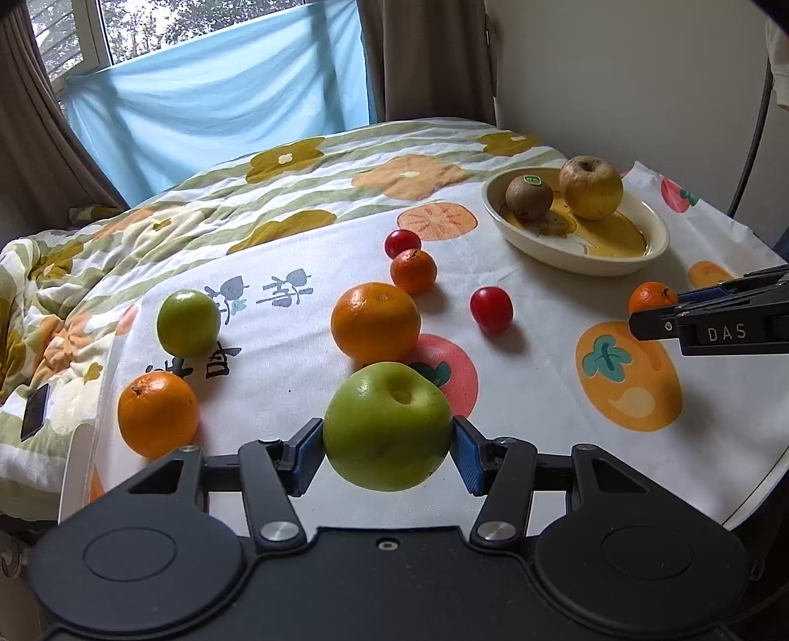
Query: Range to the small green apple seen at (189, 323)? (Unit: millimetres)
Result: Estimated at 252 mm.
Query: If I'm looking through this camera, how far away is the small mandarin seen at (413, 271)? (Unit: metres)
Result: Looks like 0.279 m.
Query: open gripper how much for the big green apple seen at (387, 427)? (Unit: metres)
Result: I'd put it at 0.047 m.
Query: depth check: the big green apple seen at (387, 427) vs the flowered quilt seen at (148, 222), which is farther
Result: the flowered quilt
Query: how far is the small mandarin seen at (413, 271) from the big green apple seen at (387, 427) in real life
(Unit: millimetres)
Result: About 179 mm.
